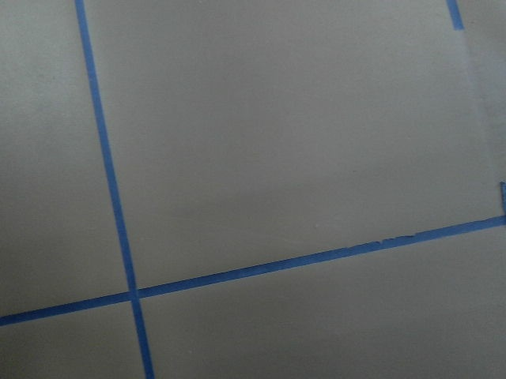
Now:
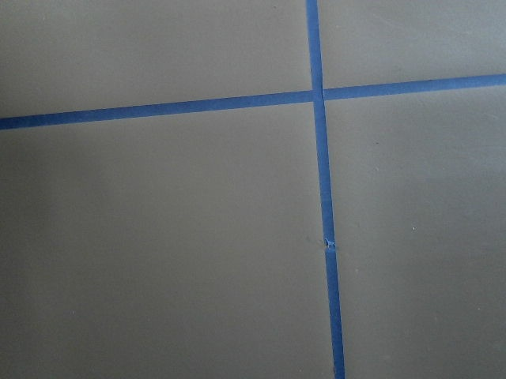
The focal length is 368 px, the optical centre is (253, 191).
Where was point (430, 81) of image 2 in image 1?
[226, 271]
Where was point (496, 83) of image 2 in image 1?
[281, 266]
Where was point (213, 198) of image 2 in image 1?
out of view
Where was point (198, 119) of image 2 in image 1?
[44, 322]
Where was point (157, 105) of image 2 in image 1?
[12, 313]
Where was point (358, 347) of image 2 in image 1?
out of view
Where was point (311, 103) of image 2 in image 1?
[130, 301]
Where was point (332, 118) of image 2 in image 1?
[149, 310]
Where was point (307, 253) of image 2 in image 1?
out of view
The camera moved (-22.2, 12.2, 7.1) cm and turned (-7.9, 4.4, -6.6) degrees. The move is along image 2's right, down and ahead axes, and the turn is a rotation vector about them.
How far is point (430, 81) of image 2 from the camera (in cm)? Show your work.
In image 1: (226, 271)
Lens distortion: small
With the camera's turn undone = (226, 271) rotated by (7.9, -4.4, 6.6) degrees = (192, 214)
Disparity in x = 192 - 430 = -238 px
Pixels from centre = 192 - 253 = -61 px
Depth = (focal length * move right - pixels from centre * move ahead) / disparity = (368 * (-22.2) - (-61) * 7.1) / (-238) = (-8169.6 - (-433.1)) / (-238) = -7736.5 / (-238) = 32.5 cm
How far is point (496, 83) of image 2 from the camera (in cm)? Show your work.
In image 1: (281, 266)
Lens distortion: small
With the camera's turn undone = (281, 266) rotated by (7.9, -4.4, 6.6) degrees = (247, 215)
Disparity in x = 247 - 496 = -249 px
Pixels from centre = 247 - 253 = -6 px
Depth = (focal length * move right - pixels from centre * move ahead) / disparity = (368 * (-22.2) - (-6) * 7.1) / (-249) = (-8169.6 - (-42.6)) / (-249) = -8127 / (-249) = 32.6 cm
